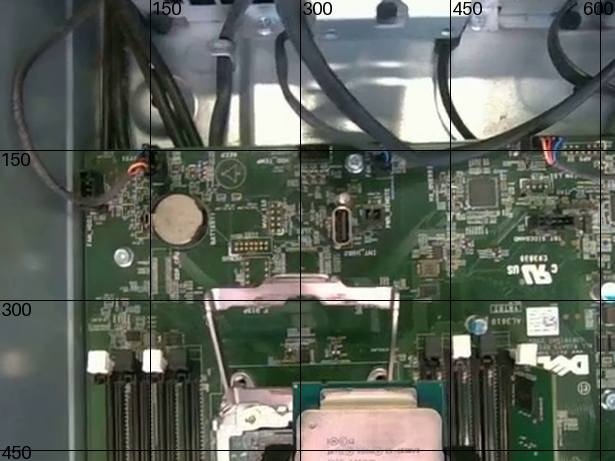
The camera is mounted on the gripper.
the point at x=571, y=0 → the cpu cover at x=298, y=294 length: 16.0 cm
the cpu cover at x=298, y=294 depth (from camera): 20.7 cm
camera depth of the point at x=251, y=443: 20.0 cm
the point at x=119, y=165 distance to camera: 21.9 cm
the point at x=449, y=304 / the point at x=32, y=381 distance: 15.5 cm
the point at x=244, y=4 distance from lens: 22.0 cm
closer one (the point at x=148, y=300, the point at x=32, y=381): the point at x=32, y=381
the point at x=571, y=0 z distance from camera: 20.5 cm
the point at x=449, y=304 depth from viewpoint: 20.5 cm
